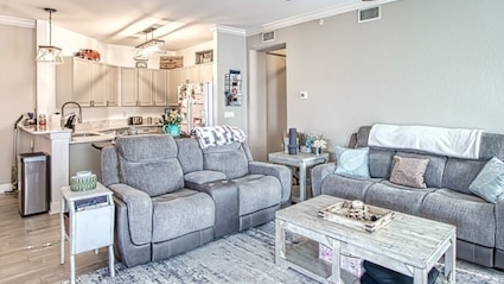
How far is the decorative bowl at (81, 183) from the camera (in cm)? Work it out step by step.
Endpoints: (69, 182), (97, 182)
Physical span ≈ 21.7 cm
Span in the image = 97 - 69 = 28 px
Focal length ≈ 320 px
Distance from the camera = focal length × physical span / span in the image = 320 × 21.7 / 28 = 248.0 cm
